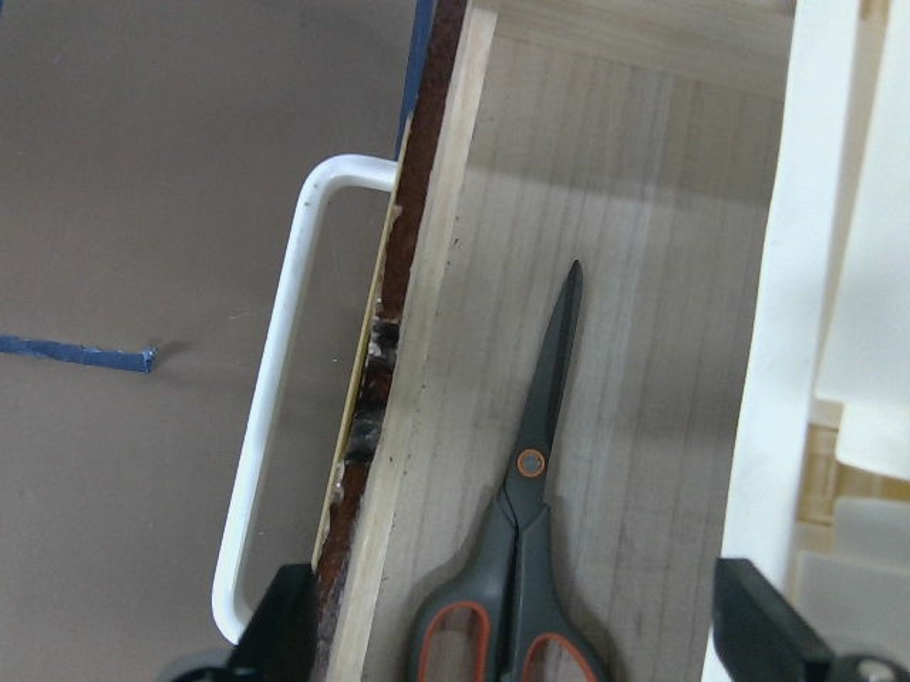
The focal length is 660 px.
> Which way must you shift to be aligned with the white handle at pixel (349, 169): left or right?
Left
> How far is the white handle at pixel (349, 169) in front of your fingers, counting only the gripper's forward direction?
87 millimetres
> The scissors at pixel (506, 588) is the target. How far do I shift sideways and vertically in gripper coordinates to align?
6 millimetres to the right, then 48 millimetres down
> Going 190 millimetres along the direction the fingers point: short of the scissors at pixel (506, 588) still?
No
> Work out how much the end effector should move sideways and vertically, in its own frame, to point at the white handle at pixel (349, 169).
52 millimetres to the left, then 111 millimetres up
